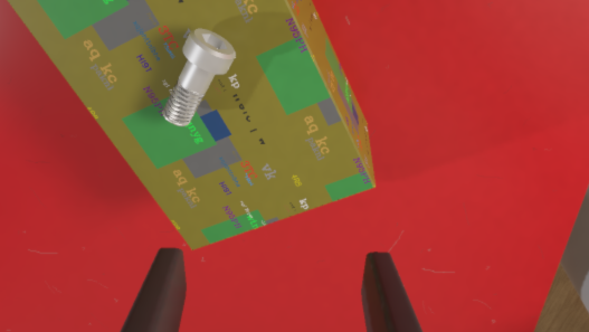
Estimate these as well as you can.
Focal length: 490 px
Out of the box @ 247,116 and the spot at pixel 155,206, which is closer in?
the box @ 247,116
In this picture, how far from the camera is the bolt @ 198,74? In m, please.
about 0.182m
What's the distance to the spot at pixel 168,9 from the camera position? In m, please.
about 0.185m
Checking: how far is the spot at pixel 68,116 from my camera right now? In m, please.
about 0.289m
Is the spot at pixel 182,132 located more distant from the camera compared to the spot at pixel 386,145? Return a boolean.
false
